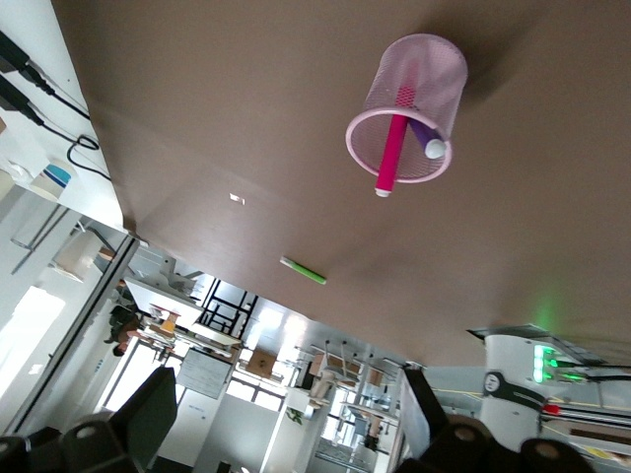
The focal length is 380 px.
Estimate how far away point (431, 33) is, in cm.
32.9
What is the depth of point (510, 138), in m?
0.398
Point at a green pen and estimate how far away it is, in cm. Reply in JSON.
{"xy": [304, 271], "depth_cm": 96.9}
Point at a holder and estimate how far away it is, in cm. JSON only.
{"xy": [414, 84], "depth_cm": 31.9}
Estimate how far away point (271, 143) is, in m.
0.551
